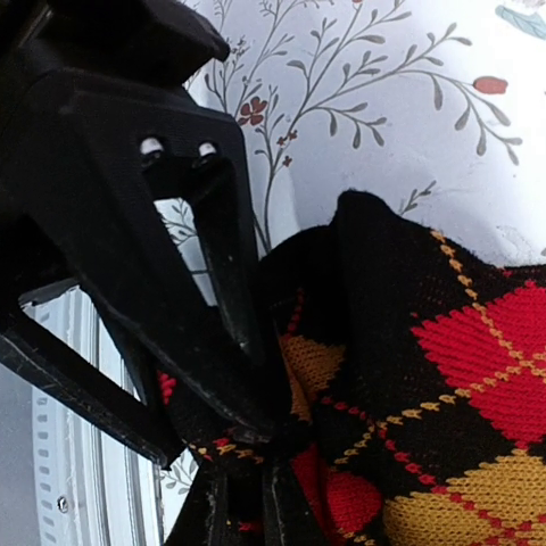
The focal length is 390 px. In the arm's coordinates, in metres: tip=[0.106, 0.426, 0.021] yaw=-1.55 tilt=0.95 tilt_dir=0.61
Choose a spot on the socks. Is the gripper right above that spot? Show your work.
Socks: pixel (513, 364)
Where the gripper would land: (247, 468)
Gap right in the picture ~ 0.066 m
Gap up in the picture ~ 0.022 m
Picture right, in the arm's axes = (cos(yaw), sin(yaw)) = (cos(-1.55), sin(-1.55)) = (0.021, -1.000)
Picture up, in the arm's axes = (-sin(yaw), cos(yaw)) = (1.000, 0.021)
Move = gap right * picture right + gap up * picture up = 0.066 * (0.021, -1.000) + 0.022 * (1.000, 0.021) = (0.023, -0.066) m
Goal = tip + move = (0.106, 0.426) + (0.023, -0.066) = (0.129, 0.360) m
Distance to move = sqrt(0.023**2 + (-0.066)**2) = 0.070 m
Lined up (within 0.02 m)? 0.070 >= 0.02, so no
